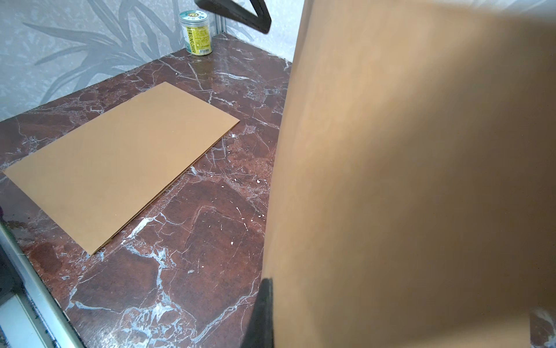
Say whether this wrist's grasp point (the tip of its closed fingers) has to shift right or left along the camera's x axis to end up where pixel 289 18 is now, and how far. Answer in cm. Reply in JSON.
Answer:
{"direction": "right", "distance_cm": 5.6}

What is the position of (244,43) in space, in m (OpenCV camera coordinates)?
(-0.095, -0.433, 0.689)

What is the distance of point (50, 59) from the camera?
0.451 meters

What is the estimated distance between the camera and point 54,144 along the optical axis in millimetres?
365

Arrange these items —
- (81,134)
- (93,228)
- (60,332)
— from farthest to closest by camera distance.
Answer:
(81,134)
(93,228)
(60,332)

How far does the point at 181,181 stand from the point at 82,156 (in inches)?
7.36

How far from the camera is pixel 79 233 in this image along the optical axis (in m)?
0.281

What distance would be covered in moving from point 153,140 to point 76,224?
176mm

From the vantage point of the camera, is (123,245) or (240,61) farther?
(240,61)

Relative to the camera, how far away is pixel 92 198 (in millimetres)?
312

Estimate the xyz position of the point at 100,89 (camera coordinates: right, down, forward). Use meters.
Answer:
(-0.416, -0.193, 0.474)

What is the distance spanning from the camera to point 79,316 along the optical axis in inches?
9.22

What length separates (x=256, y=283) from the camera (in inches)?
10.62

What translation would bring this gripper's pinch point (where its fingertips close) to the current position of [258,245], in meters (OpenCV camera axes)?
(-0.020, 0.050, 0.205)

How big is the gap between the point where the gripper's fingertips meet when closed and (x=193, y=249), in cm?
23.0

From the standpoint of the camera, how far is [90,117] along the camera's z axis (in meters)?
0.420

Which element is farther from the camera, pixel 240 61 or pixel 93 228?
pixel 240 61

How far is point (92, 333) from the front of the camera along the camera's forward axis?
0.227 metres

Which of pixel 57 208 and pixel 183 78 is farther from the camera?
pixel 183 78

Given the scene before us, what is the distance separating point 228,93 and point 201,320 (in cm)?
45.8

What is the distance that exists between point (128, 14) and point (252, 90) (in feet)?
1.257

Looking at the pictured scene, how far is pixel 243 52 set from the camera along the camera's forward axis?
0.650 m

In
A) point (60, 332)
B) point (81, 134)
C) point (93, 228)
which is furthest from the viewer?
point (81, 134)

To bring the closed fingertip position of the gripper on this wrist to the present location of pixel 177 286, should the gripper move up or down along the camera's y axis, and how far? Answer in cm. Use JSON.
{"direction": "down", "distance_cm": 8.7}

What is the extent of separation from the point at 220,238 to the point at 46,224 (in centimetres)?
25.6

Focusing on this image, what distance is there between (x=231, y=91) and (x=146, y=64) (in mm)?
270

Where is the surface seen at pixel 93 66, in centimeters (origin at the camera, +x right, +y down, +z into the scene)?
(-47.2, -26.8, 51.7)
